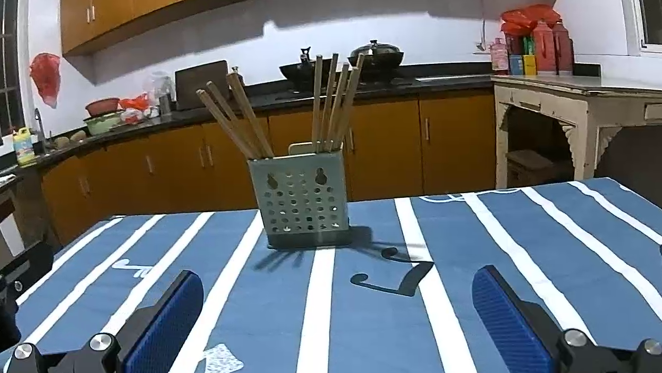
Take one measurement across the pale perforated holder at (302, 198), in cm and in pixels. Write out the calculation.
Actual size ≈ 12.8 cm
Edges: (258, 205), (346, 196)
Size in the image = √((346 − 258)² + (205 − 196)²) = 88 px
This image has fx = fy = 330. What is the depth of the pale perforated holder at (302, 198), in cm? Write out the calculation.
Distance from the camera = focal length × actual size ÷ size in the image = 330 × 12.8 ÷ 88 = 48.0 cm
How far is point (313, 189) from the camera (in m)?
0.447
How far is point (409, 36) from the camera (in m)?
1.938
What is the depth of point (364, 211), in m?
0.576
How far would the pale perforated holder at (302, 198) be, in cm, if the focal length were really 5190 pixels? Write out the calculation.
Distance from the camera = focal length × actual size ÷ size in the image = 5190 × 12.8 ÷ 88 = 754.9 cm
